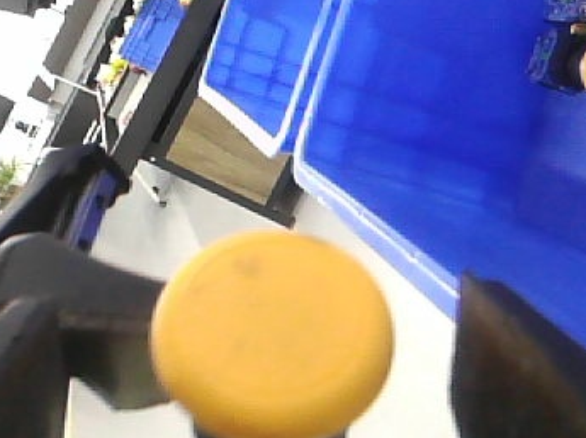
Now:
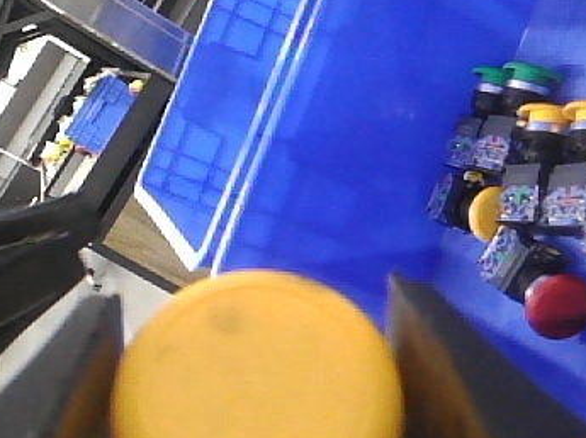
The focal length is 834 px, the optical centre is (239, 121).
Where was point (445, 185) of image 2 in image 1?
[548, 43]
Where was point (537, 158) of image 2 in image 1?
out of view
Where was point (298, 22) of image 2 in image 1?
out of view
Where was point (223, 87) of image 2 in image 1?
out of view
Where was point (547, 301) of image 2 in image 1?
out of view
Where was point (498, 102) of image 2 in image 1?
out of view
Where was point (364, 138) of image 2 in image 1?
out of view
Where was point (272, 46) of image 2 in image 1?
out of view
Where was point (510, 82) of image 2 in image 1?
out of view
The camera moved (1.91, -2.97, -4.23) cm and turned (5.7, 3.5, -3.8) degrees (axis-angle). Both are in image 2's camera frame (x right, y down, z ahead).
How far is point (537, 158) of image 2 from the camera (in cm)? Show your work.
In image 1: out of view, so can't triangulate
Depth: about 52.1 cm
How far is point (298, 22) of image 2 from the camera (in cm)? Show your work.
In image 1: out of view, so can't triangulate
Depth: about 64.2 cm
